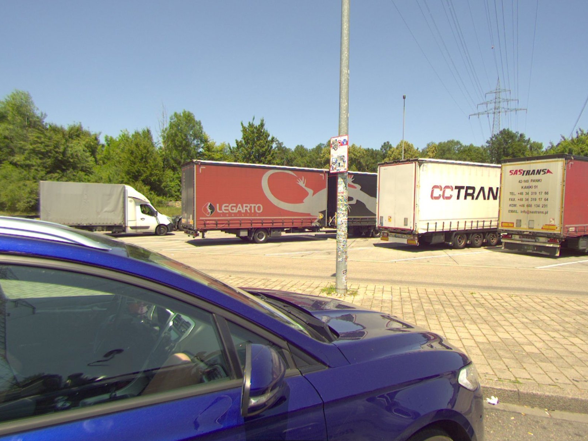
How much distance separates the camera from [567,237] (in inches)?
606

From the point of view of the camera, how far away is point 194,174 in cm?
1727

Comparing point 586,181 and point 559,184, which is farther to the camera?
point 586,181

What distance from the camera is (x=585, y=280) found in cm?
918

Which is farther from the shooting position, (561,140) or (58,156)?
(561,140)

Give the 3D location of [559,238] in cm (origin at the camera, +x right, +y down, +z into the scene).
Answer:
(1231, 81, 1677)

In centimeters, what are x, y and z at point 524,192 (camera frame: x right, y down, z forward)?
(977, -116, 1537)

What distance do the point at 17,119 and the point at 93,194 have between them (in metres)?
28.1

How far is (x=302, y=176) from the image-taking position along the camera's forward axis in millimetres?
20254

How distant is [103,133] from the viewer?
44139mm

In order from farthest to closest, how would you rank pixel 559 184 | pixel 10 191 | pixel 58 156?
1. pixel 58 156
2. pixel 10 191
3. pixel 559 184

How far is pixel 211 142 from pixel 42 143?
55.6 ft

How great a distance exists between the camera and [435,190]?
1648 centimetres

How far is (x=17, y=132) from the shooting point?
135 ft

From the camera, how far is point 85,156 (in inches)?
1627

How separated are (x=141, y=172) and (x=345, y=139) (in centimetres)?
3424

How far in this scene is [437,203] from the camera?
1656 cm

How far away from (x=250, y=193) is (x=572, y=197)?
14.2 m

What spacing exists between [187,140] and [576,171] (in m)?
41.9

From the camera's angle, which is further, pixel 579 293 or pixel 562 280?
pixel 562 280

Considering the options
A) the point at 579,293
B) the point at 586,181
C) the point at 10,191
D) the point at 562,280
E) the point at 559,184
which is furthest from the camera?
the point at 10,191

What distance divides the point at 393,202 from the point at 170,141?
3253cm

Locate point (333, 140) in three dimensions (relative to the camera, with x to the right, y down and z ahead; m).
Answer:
(0.71, -1.37, 6.47)
